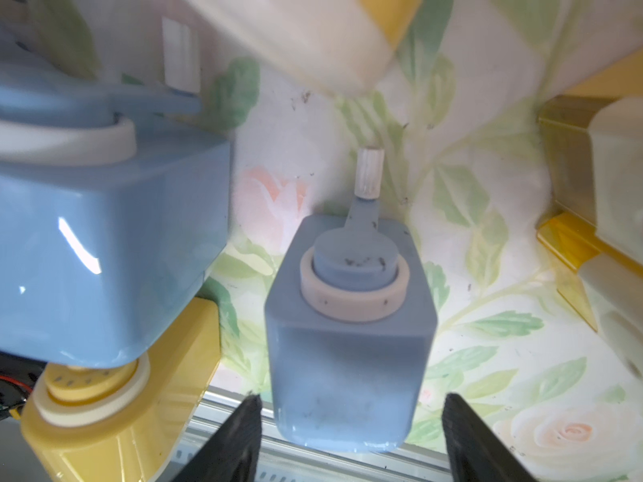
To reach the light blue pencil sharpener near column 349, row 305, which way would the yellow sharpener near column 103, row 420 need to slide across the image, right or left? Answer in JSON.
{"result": "right"}
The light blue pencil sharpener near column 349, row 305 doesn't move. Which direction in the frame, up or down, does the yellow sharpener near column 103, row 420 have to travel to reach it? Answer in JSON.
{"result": "up"}
